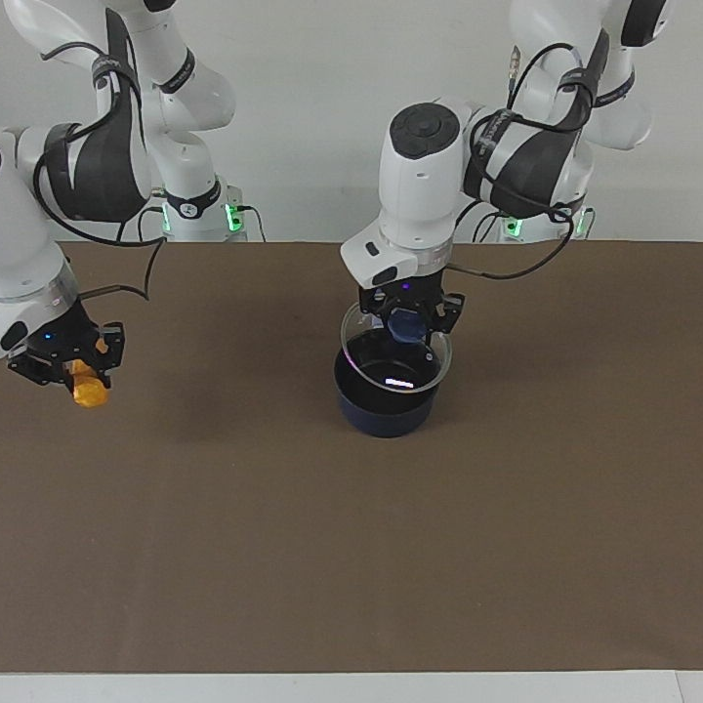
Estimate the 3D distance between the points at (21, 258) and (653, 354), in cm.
99.5
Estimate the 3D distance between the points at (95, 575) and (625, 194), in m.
1.856
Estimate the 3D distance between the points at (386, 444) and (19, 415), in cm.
60.9
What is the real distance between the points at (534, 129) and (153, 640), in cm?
78.3
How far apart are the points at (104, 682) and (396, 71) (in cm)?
150.9
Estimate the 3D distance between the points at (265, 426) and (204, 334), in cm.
23.1
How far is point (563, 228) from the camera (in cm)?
135.9
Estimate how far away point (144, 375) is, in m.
1.045
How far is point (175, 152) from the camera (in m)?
1.203
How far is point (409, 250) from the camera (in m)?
0.669
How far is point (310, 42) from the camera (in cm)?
154.5
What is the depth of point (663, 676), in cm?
77.5
